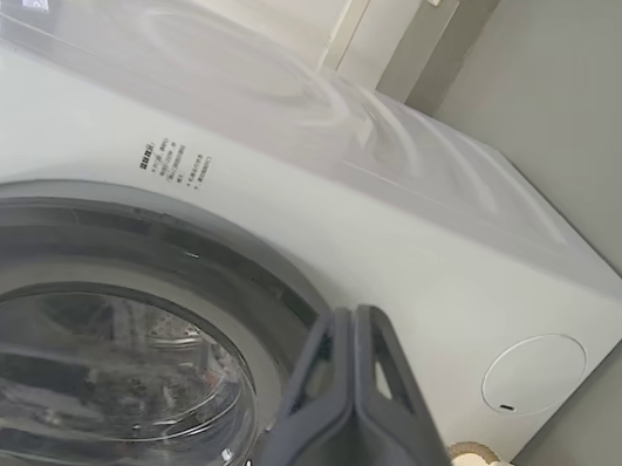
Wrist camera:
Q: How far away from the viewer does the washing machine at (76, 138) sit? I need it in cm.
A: approximately 38.4 cm
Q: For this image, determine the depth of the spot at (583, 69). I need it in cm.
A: approximately 69.7 cm
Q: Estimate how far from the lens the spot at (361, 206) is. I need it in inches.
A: approximately 16.4 in
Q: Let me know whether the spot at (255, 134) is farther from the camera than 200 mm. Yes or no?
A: yes
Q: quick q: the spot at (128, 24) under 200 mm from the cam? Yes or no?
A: no
